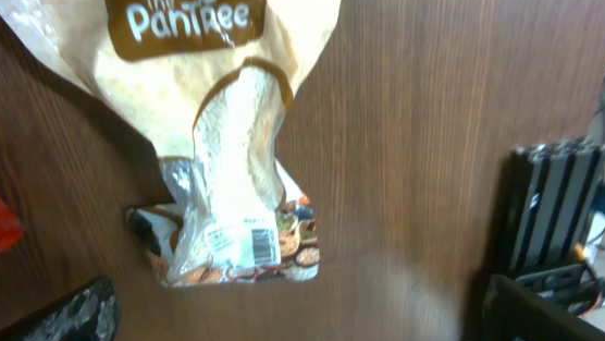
Prompt: How far is the surface at <151, 53> from me, looking through this camera in centimeters?
Response: 15.5cm

Prompt: How much further from the camera does the surface at <338, 16> appear to be than the surface at <541, 320> in centimeters?
Response: 12.4cm

Prompt: The surface at <54, 256> is how far from the camera in centimeters?
Response: 23.1cm

